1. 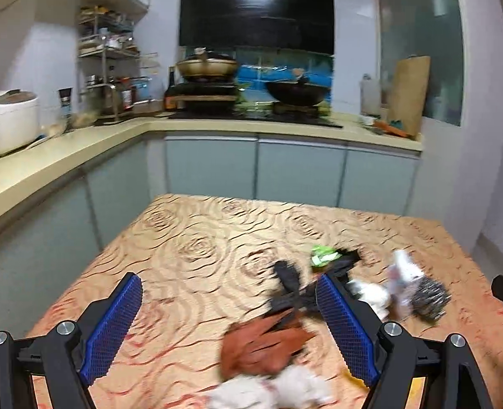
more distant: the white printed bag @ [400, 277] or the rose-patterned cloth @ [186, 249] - The rose-patterned cloth.
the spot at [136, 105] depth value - 110.8cm.
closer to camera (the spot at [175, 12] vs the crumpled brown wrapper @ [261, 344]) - The crumpled brown wrapper @ [261, 344].
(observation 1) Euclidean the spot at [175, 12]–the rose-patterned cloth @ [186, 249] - 145.6cm.
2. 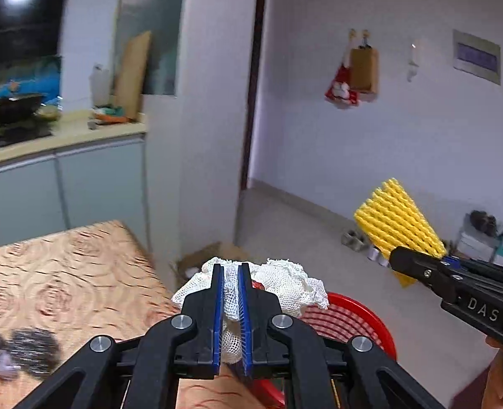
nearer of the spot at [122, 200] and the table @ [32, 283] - The table @ [32, 283].
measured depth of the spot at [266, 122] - 227.0cm.
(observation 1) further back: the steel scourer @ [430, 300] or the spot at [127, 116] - The spot at [127, 116].
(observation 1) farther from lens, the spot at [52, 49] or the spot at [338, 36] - The spot at [338, 36].
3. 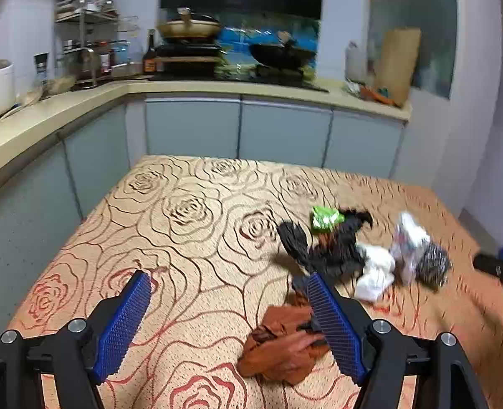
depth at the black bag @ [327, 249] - 24.7cm.
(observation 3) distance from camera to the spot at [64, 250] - 24.6cm.
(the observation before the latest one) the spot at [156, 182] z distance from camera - 100.8cm.
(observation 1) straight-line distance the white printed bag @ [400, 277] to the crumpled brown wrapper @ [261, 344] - 16.7cm.
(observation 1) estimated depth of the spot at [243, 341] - 17.5cm.
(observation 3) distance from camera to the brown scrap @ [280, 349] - 15.1cm.
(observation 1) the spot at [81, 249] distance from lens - 53.3cm.
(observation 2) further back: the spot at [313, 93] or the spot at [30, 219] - The spot at [313, 93].
